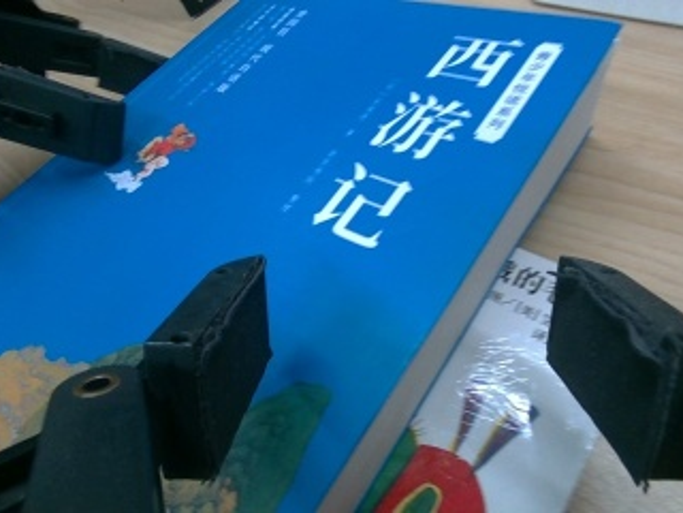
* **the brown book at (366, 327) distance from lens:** not visible
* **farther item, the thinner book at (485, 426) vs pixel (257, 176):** pixel (257, 176)
